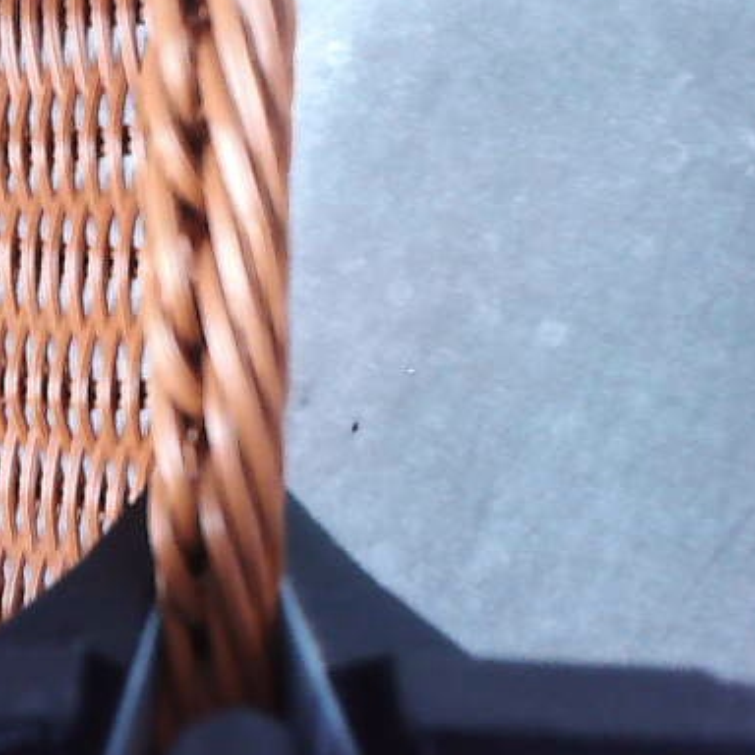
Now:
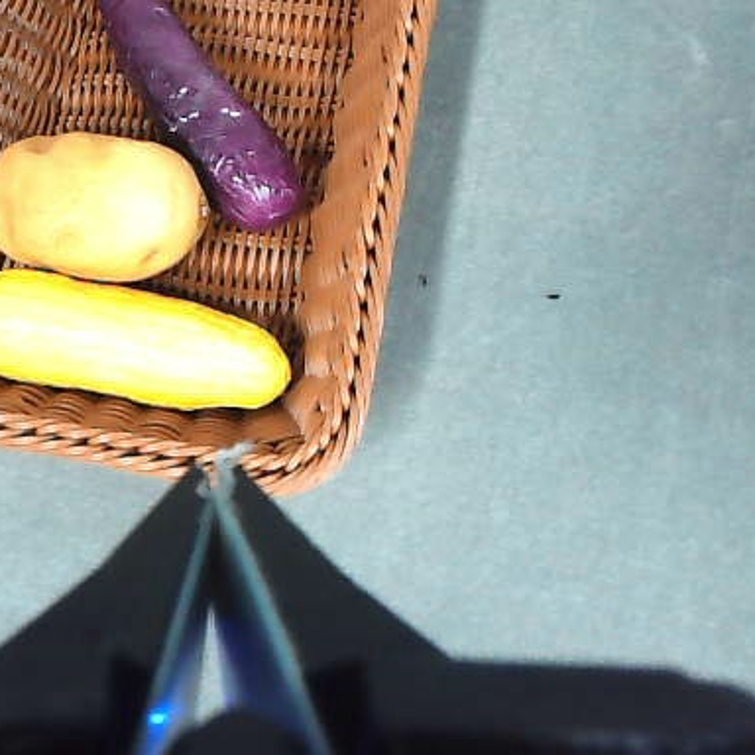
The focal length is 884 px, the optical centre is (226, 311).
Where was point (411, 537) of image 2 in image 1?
out of view
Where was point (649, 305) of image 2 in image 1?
out of view
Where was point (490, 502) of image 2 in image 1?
out of view
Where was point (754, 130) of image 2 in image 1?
out of view
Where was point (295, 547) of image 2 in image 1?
on the gripper
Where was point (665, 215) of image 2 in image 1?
out of view
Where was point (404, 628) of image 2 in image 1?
on the gripper
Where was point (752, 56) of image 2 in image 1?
out of view
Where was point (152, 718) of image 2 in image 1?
on the gripper
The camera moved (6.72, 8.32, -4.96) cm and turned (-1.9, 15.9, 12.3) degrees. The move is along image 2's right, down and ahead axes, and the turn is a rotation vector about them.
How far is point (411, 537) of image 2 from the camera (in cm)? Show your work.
In image 1: out of view, so can't triangulate
Estimated depth ≈ 36.1 cm
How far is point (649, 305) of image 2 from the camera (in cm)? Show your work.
In image 1: out of view, so can't triangulate
Estimated depth ≈ 36.4 cm
